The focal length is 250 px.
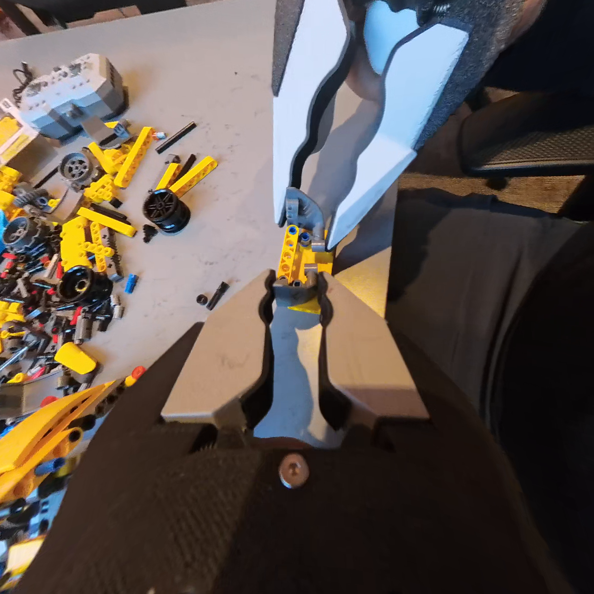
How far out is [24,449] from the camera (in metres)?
0.105

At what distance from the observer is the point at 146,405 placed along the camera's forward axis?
0.216 ft

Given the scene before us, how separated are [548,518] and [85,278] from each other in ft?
1.164

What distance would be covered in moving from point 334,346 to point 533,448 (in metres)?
0.175

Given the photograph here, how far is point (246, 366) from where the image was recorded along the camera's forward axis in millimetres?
76

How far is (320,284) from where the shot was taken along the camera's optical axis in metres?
0.124

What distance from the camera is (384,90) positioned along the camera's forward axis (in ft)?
0.363

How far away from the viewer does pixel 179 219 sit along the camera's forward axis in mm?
207

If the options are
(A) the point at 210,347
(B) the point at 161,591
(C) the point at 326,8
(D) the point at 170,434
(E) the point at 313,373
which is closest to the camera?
(B) the point at 161,591

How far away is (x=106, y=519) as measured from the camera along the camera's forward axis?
0.143 ft

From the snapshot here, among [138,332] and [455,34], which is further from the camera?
[138,332]

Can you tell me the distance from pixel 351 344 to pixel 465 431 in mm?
36

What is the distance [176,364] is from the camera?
0.077 m

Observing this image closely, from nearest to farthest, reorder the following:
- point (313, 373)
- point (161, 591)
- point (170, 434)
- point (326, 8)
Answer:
point (161, 591)
point (170, 434)
point (326, 8)
point (313, 373)

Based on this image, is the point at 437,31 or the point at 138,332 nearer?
the point at 437,31

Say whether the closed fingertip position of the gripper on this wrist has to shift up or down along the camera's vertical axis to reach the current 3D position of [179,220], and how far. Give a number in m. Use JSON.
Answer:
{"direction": "up", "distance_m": 0.049}

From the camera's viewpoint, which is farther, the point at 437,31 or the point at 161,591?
the point at 437,31

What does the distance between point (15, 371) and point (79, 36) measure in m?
0.467

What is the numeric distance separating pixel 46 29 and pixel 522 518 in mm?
3097

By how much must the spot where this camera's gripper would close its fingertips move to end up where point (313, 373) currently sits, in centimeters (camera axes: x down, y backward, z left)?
(6.4, -0.6, -1.1)

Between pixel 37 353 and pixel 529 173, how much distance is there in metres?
0.439

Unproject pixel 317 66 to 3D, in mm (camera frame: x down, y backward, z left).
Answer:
(-106, -115, -9)

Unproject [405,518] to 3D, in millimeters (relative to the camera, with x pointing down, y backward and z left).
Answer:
(39, -44, -19)

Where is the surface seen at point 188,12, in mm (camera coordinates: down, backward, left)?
(-359, -315, 136)

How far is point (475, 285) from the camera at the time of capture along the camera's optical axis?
0.767 feet

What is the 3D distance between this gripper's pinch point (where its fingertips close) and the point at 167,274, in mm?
118

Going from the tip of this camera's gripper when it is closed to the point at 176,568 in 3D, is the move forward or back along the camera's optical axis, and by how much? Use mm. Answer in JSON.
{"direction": "back", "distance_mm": 114}
